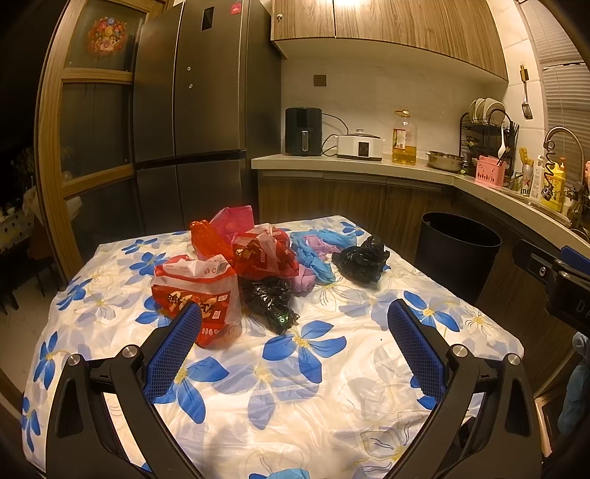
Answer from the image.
If I'm looking through this camera, how far away is the blue plastic bag at (x=313, y=254)?
15.0 in
What is the distance between the camera and point (x=212, y=185)?
38.4 in
i need the depth for the pale purple plastic bag at (x=306, y=280)
13.3 in
How far into the scene is the tall dark fridge at (x=192, y=111), counting from the camera?
33.1 in
Quick one: the small crumpled black plastic bag at (x=269, y=299) nearer the lens than point (x=224, y=191)? Yes or no?
yes
How much extra distance from the camera does point (x=187, y=250) have compared with point (x=322, y=385)?
10.6 in
If you measured straight from point (x=212, y=185) to the small crumpled black plastic bag at (x=269, y=299) with a ruler, what would you get?
33.2 in
